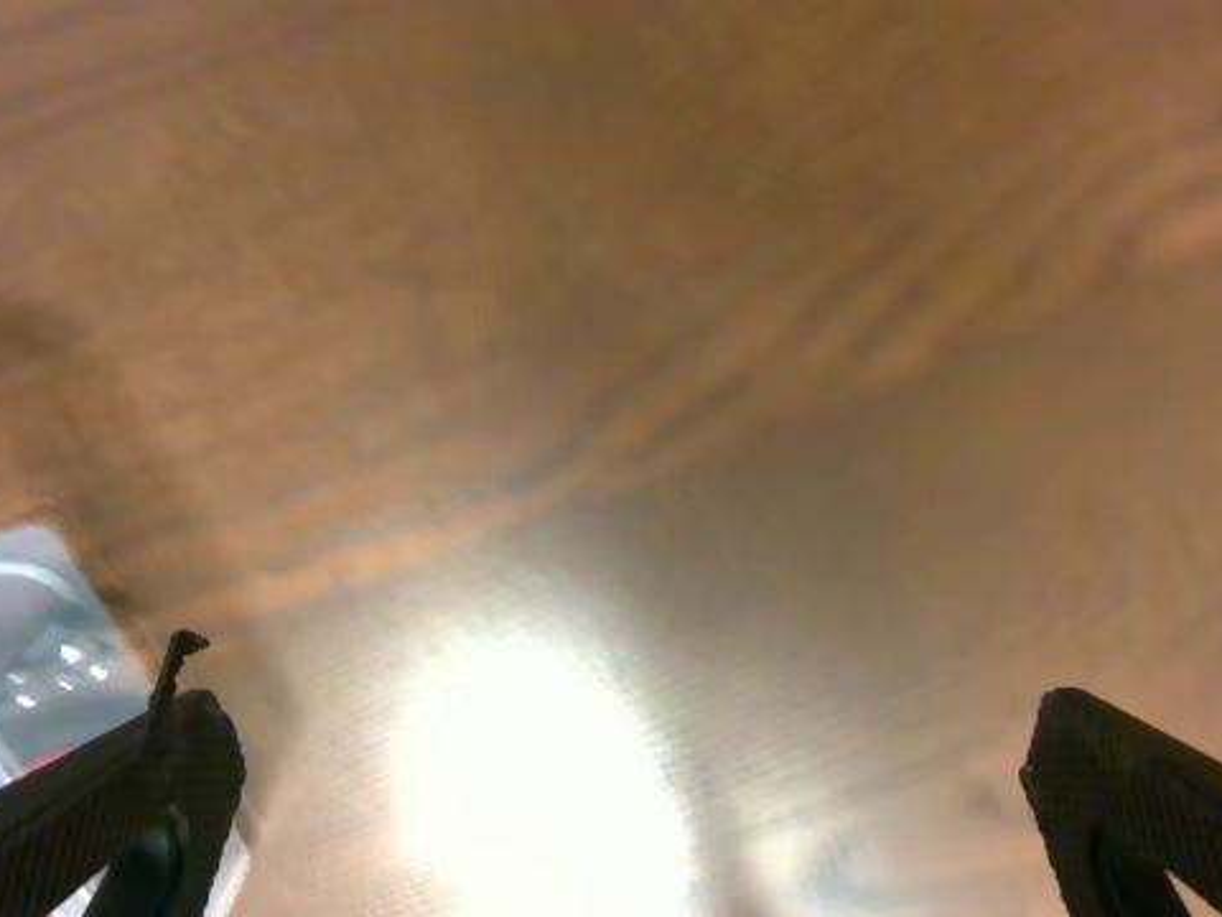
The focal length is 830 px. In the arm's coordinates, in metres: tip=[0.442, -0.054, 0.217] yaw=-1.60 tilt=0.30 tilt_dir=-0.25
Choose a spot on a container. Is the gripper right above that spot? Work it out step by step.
Container: pixel (3, 673)
Where the gripper would land: (590, 466)
Error right in the image ≈ -0.205 m
Error up in the image ≈ -0.067 m
Image right, in the arm's axes = (cos(yaw), sin(yaw)) = (cos(-1.60), sin(-1.60)) = (-0.029, -1.000)
Image up, in the arm's axes = (-sin(yaw), cos(yaw)) = (1.000, -0.029)
Move = error right × image right + error up × image up = -0.205 × (-0.029, -1.000) + (-0.067) × (1.000, -0.029) = (-0.061, 0.207) m
New position = tip + move = (0.442, -0.054) + (-0.061, 0.207) = (0.381, 0.153) m
Distance to move = √((-0.061)² + 0.207²) = 0.216 m
Lined up (within 0.02 m)? 0.216 ≥ 0.02, so no
